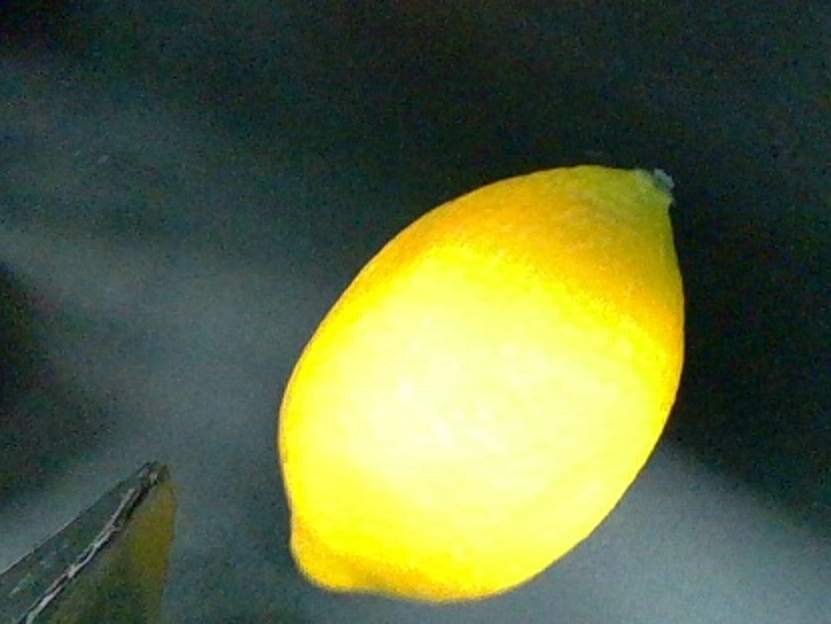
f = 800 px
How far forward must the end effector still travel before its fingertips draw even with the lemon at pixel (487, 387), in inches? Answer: 0.9 in
